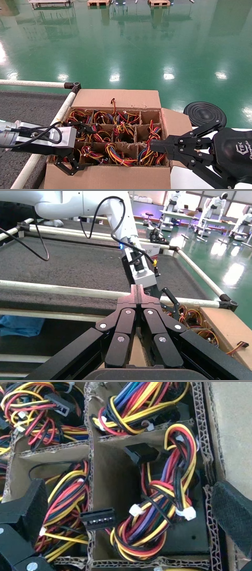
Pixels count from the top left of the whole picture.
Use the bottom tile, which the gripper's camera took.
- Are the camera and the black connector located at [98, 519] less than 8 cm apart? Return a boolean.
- False
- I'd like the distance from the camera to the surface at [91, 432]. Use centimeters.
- Estimated at 19.7 cm.
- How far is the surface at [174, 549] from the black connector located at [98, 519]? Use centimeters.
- roughly 12.6 cm
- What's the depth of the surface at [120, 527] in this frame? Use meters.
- Its depth is about 0.138 m.
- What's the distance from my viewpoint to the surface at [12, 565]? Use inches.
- It's 3.4 in away.
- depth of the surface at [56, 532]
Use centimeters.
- It's about 18.9 cm away.
